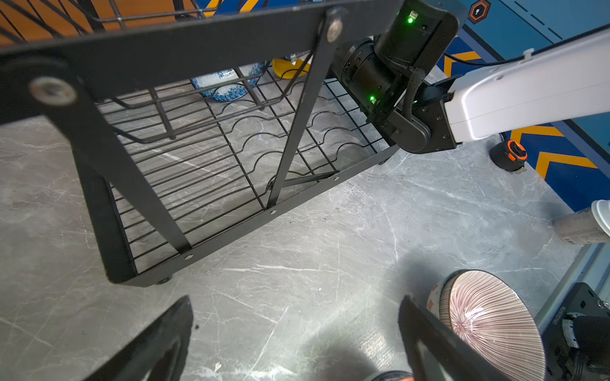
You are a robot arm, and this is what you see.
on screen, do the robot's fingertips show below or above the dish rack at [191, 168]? below
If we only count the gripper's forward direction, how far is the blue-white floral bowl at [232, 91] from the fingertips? ~13.0 inches
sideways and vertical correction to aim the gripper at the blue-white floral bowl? 4.1 inches to the left, 2.3 inches up
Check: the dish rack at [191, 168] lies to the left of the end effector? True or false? true
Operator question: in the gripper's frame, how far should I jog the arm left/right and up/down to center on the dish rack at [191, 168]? 5.9 inches to the left, 1.2 inches down
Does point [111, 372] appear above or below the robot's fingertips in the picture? below
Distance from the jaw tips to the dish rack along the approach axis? ~9.0 inches
